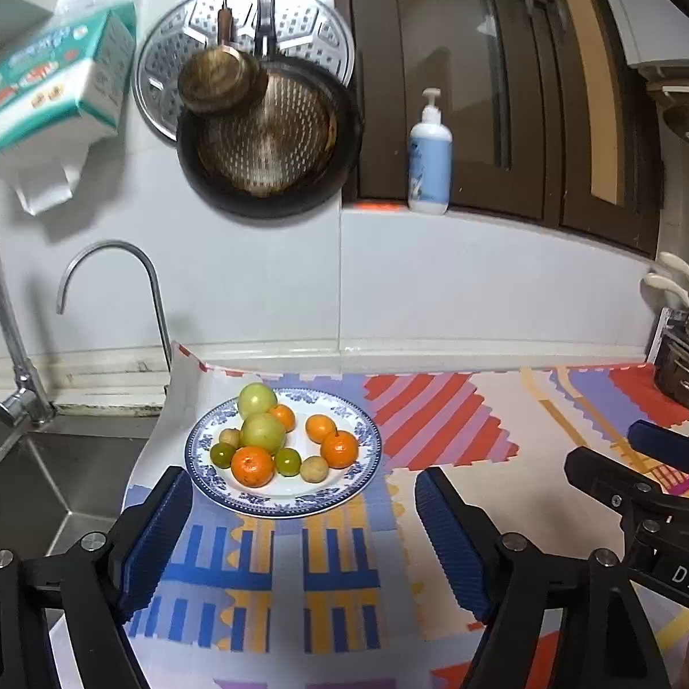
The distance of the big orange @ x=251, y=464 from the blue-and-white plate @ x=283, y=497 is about 4.4 centimeters.
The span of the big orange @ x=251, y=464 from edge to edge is 4.2 centimeters.
